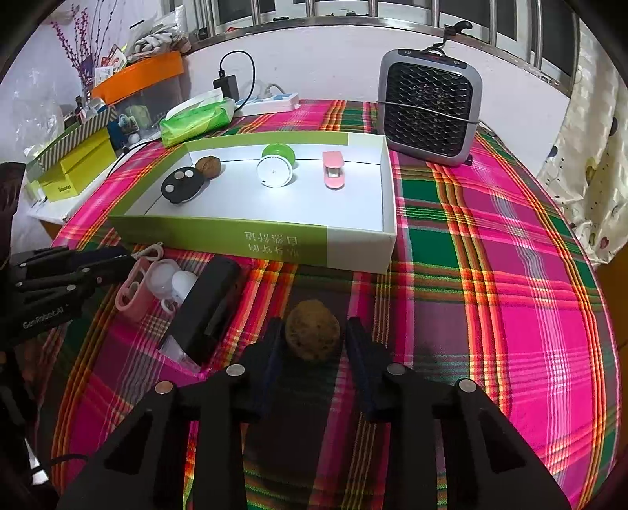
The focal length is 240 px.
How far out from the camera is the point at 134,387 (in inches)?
4.10

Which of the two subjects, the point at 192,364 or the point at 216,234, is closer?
the point at 192,364

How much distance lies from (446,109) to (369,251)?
19.2 centimetres

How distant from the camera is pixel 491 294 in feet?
0.433

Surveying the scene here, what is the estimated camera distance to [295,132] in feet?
0.729

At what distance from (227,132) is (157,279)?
31.4 centimetres

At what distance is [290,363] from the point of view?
117 millimetres

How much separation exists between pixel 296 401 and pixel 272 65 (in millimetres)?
643

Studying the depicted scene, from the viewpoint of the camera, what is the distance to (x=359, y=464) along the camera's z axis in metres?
0.081

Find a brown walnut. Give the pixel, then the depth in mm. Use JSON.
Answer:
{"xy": [312, 334], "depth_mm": 101}

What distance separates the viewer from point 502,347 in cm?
10.7

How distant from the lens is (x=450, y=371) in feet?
0.346

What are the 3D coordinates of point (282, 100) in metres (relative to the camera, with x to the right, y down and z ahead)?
(-0.057, -0.310, 0.382)

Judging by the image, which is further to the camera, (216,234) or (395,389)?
(216,234)

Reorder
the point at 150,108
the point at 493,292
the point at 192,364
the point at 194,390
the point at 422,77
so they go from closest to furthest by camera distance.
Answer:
the point at 194,390 < the point at 192,364 < the point at 493,292 < the point at 422,77 < the point at 150,108

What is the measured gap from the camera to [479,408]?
0.165ft

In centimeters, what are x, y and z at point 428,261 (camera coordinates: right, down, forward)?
(8.0, -0.1, 15.3)

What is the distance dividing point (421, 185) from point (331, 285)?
0.480 ft
